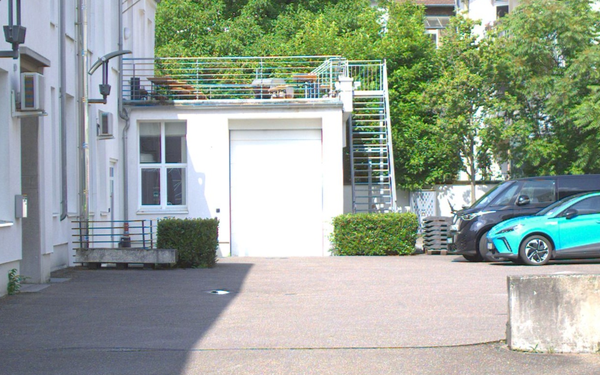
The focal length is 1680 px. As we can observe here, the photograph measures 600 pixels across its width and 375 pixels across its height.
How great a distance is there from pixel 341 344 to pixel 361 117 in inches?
1354

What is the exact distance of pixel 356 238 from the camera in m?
42.1

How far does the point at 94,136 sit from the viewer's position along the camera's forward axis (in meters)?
35.7

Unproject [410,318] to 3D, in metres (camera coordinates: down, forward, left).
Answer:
(1.49, 19.21, -1.27)

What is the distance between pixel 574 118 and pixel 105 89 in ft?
57.1

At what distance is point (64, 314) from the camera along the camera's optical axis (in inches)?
774

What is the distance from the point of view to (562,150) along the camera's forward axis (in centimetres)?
5119

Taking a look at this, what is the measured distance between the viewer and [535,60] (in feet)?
166

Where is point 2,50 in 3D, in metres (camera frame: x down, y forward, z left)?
(-1.79, 22.03, 3.91)

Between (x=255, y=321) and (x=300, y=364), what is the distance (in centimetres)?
482

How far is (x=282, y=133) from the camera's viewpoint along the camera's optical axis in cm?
4479

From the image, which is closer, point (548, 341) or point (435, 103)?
point (548, 341)

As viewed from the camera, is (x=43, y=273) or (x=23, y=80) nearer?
(x=23, y=80)

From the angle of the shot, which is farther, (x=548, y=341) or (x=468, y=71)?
(x=468, y=71)

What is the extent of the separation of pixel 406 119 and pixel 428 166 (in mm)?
1789

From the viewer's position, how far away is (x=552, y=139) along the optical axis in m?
51.2

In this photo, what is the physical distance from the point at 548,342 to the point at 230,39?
5624cm

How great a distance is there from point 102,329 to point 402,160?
105ft

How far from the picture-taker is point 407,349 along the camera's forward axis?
1495cm

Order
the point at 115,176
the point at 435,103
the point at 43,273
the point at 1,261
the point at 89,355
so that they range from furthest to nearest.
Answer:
the point at 435,103, the point at 115,176, the point at 43,273, the point at 1,261, the point at 89,355

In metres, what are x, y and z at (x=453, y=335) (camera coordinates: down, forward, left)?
(1.47, 16.83, -1.54)

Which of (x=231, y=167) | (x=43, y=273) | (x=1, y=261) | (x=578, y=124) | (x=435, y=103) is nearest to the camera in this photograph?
(x=1, y=261)

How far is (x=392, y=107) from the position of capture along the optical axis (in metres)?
52.7
